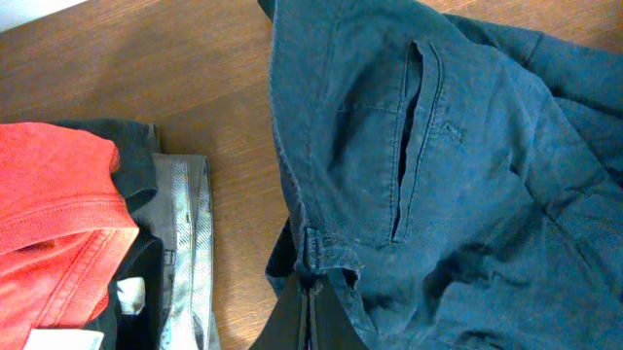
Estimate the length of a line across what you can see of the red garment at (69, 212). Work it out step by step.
Physical size: about 12.6 cm
Edges: (69, 129), (69, 327)
Size in the image = 327 - 129 = 198 px
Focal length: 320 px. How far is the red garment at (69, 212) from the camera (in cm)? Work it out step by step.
Distance from the camera = focal length * physical size / size in the image = 320 * 12.6 / 198 = 20.4 cm
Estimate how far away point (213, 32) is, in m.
0.319
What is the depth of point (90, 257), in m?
0.201
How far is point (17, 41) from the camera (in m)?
0.328
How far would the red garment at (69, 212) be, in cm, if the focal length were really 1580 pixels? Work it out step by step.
Distance from the camera = focal length * physical size / size in the image = 1580 * 12.6 / 198 = 100.5 cm
